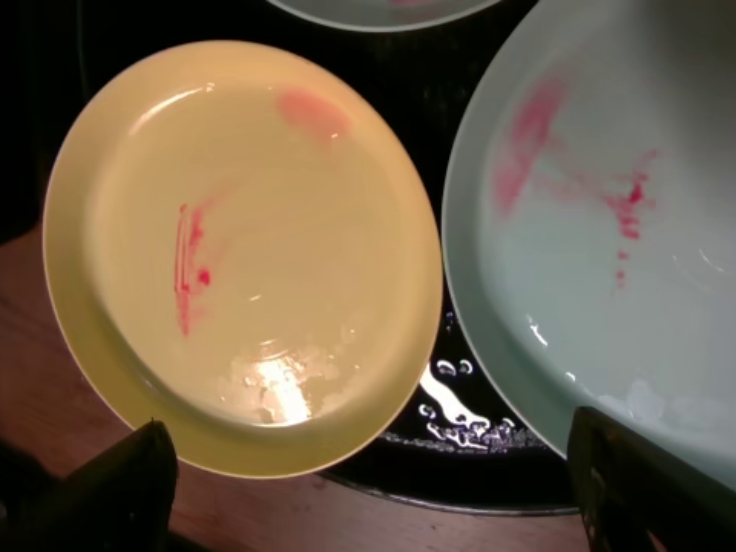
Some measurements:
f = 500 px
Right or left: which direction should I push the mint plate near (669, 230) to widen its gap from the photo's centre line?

right

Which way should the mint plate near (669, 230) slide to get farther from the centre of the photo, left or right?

right

